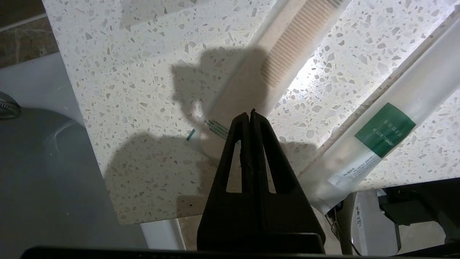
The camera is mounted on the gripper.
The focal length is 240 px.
In the real world, how wide is the green label located at (390,125) (centimetres)?
2.7 cm.

